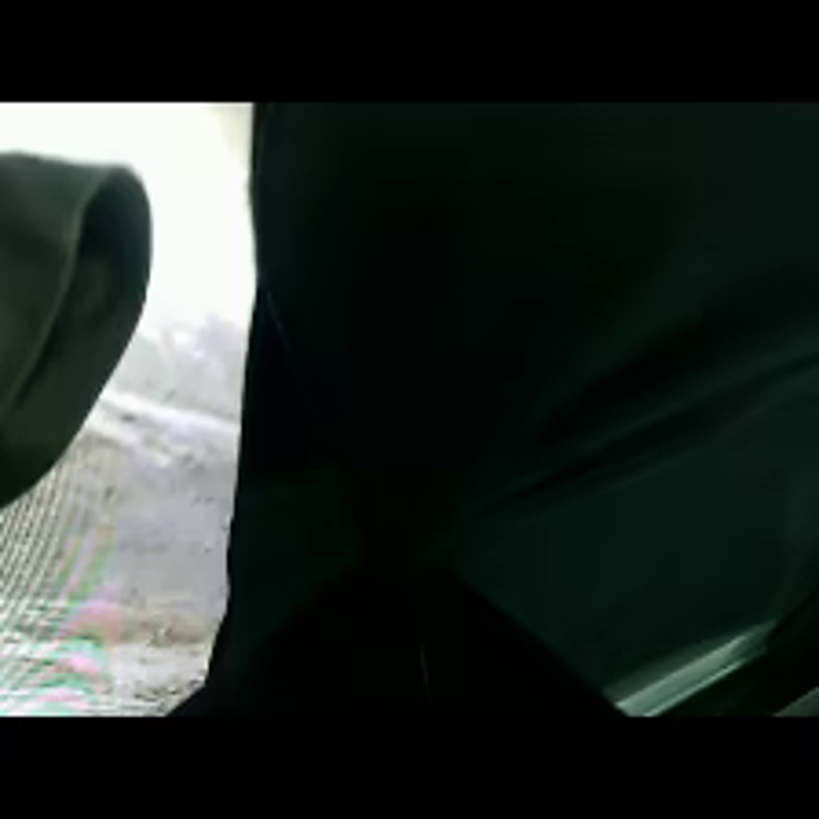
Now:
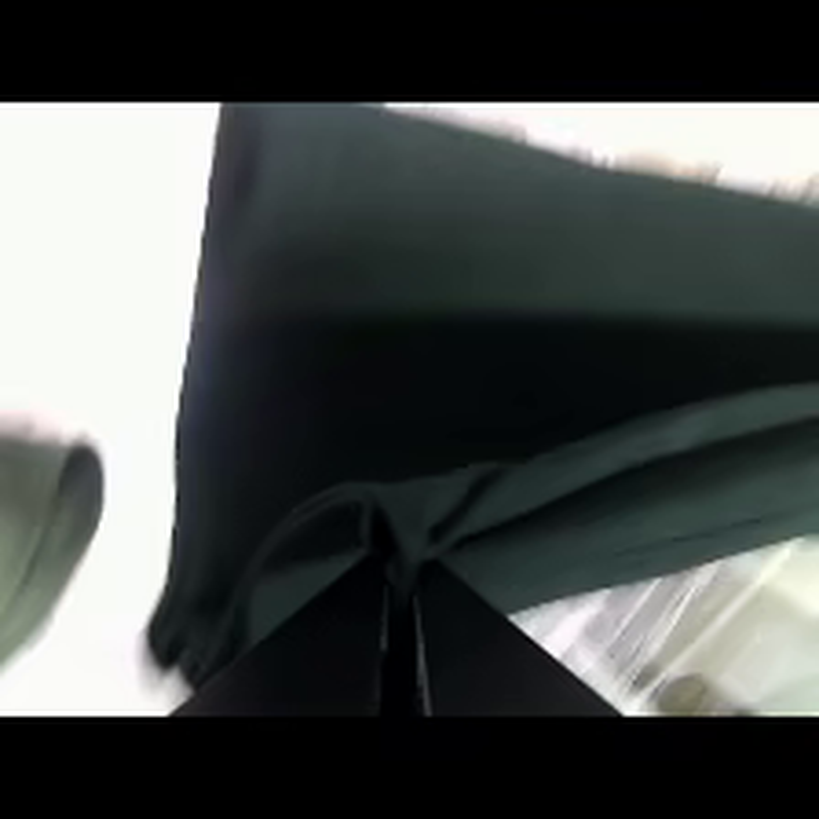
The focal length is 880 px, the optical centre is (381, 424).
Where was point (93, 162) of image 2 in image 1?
out of view
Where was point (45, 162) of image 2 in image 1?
out of view
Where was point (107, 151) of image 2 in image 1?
out of view
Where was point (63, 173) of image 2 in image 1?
out of view
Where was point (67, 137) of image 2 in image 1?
out of view
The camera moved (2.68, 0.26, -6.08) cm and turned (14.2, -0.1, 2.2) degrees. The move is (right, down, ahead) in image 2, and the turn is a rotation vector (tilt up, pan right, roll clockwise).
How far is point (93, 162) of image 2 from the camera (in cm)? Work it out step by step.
In image 1: out of view, so can't triangulate
Depth by eye: about 20.0 cm
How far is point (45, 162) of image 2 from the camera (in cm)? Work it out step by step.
In image 1: out of view, so can't triangulate
Depth by eye: about 19.5 cm
